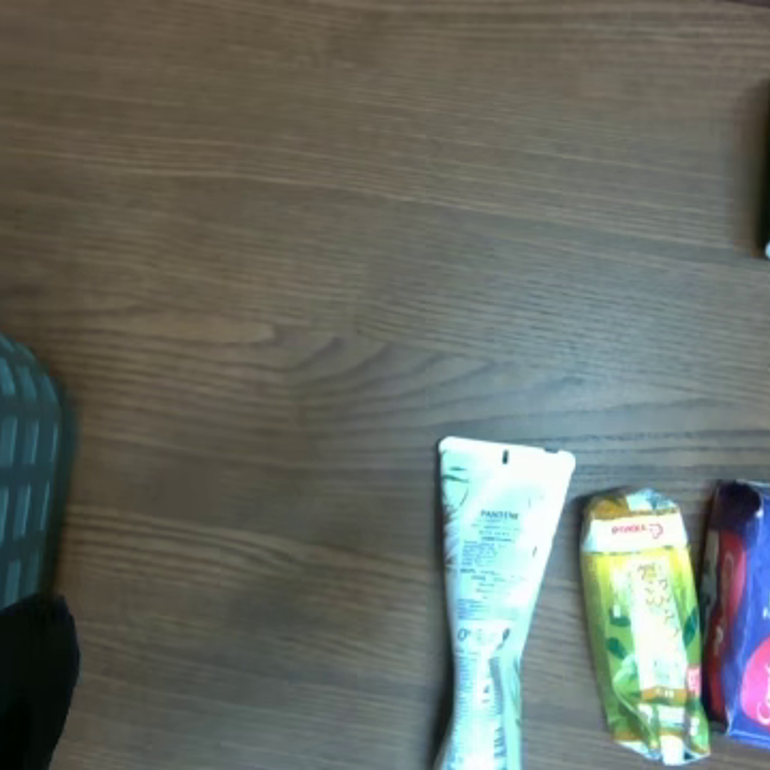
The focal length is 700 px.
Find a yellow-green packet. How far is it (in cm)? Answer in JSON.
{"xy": [636, 565], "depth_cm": 36.5}
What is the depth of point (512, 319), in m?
0.420
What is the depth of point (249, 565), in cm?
40.7
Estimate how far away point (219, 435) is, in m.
0.414
